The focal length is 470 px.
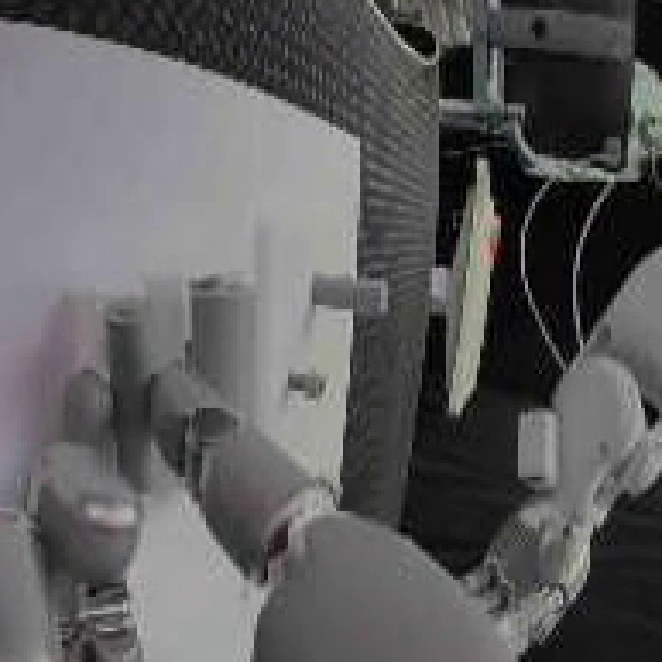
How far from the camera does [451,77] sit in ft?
6.202

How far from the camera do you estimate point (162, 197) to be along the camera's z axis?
164mm

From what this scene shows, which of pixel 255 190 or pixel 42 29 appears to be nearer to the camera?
pixel 42 29

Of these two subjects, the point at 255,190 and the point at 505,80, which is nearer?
the point at 255,190

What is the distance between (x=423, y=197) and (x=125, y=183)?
1.695ft

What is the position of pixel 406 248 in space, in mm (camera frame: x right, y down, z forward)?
(88, -77, 554)

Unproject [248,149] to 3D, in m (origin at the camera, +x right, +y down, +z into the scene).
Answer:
(-0.035, -0.070, 0.217)

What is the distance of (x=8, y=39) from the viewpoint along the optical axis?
101 mm

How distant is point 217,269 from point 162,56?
0.074 meters

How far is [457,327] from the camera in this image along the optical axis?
1.380m

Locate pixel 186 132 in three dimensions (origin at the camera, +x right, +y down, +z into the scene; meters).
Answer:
(-0.051, -0.065, 0.174)

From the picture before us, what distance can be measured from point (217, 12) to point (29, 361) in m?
0.148

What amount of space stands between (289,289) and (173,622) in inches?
6.12

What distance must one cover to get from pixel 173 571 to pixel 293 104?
210 mm

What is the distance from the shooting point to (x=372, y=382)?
1.561 feet

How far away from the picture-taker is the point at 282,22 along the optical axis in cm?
24.6

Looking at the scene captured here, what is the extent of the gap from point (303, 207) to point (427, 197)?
404 mm

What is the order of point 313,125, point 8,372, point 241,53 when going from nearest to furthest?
point 8,372
point 241,53
point 313,125

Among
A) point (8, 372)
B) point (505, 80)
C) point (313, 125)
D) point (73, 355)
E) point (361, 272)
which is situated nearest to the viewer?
point (8, 372)

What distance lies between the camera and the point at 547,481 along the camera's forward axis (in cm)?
40.3

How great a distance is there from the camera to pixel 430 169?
0.650 meters

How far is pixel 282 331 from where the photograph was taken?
25.6cm

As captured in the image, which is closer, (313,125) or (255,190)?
(255,190)
